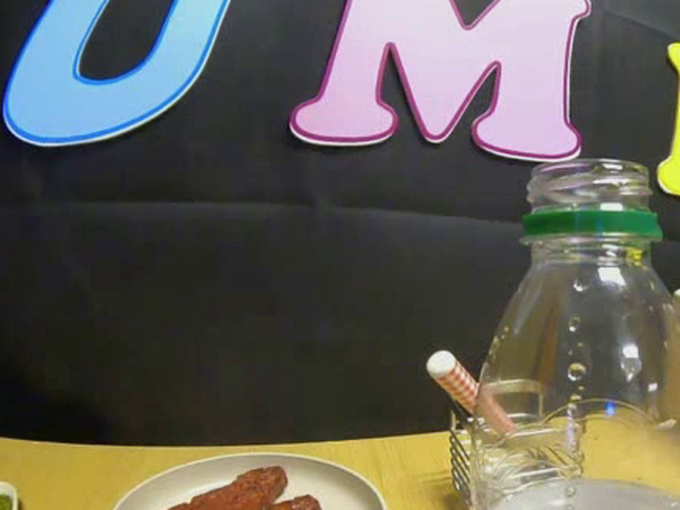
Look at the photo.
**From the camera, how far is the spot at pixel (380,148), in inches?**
20.9 in

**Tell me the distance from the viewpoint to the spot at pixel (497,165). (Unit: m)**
0.554 m

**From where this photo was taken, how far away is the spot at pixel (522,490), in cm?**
9.1 cm

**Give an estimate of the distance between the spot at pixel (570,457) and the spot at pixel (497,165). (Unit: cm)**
51.2 cm

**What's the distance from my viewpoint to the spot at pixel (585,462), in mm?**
84 mm

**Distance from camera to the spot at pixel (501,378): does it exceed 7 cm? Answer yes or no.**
Yes

